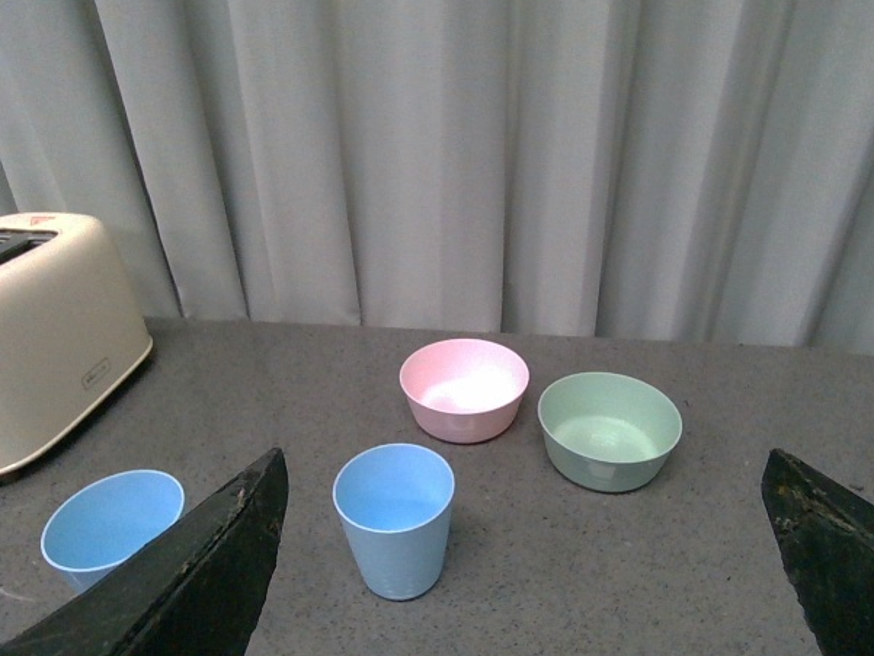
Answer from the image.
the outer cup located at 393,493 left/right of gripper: left
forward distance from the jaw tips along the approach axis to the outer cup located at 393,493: 8.8 in
